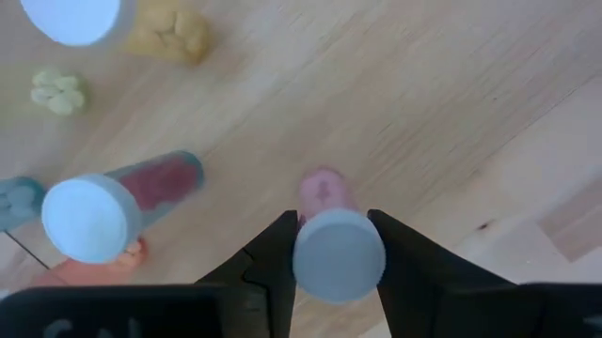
Swiping the white-capped yellow bottle located at (155, 27) away from the gripper: left or right, from the camera's view?
Answer:
Left.
Would a small rightward shift of the gripper, as seen by the wrist camera, take it toward or away from the white-capped yellow bottle located at (155, 27)?
Answer:
Away from.
Scanning the photo from top to bottom, which of the white-capped yellow bottle located at (155, 27) or the white cap located at (90, 211) would you reach first?
Answer:
The white-capped yellow bottle.
